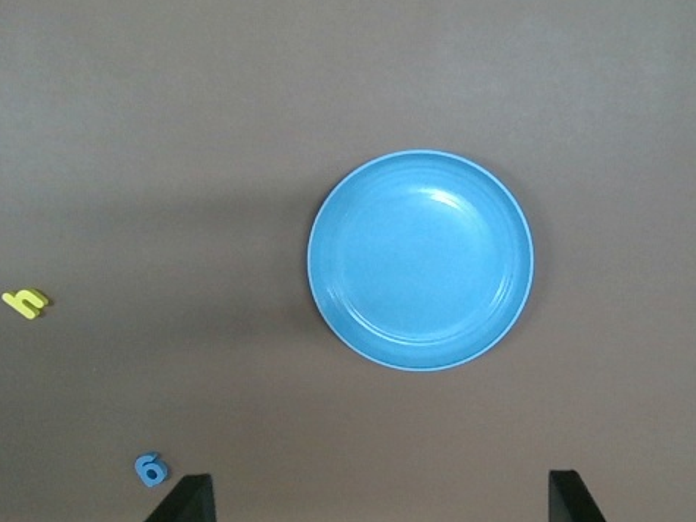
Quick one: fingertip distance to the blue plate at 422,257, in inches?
14.0 inches
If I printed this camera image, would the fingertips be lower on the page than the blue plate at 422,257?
yes
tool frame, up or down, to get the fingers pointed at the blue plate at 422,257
up
